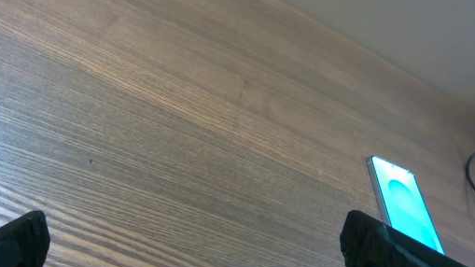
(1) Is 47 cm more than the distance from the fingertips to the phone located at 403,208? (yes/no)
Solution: Yes.
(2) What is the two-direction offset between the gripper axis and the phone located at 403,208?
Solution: 23.3 cm to the right, then 16.6 cm down.
